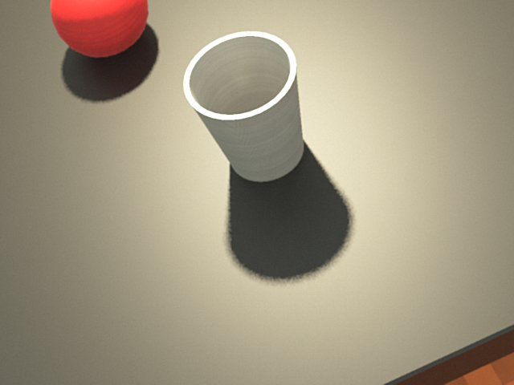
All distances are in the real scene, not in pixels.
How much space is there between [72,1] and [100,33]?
30mm

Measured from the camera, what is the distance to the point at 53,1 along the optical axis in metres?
1.050

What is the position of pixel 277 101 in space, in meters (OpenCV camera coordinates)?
(0.013, -0.056, 0.910)

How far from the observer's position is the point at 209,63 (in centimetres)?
95.6

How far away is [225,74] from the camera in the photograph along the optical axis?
0.968 metres

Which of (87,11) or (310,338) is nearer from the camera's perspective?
(310,338)

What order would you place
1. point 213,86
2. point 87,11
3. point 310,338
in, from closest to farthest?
point 310,338 < point 213,86 < point 87,11

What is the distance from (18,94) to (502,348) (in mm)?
410

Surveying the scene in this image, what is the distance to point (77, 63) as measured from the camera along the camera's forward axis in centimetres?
108.3

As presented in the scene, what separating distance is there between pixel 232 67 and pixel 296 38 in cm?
9.6

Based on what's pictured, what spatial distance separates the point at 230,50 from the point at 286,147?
0.073m

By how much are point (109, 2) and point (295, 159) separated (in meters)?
0.180

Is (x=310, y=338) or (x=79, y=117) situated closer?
(x=310, y=338)

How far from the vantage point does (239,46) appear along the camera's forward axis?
95.7 cm

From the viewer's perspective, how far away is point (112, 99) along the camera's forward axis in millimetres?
1053

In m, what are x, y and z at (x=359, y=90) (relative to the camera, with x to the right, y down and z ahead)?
(0.070, -0.070, 1.006)

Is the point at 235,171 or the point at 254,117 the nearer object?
the point at 254,117

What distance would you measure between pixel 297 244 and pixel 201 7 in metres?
0.234

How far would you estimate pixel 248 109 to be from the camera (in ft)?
3.257

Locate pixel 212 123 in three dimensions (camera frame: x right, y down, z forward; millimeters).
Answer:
(-28, -43, 923)

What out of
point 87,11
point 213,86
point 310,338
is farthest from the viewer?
point 87,11

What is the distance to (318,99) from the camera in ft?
3.312

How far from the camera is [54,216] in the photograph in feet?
3.279
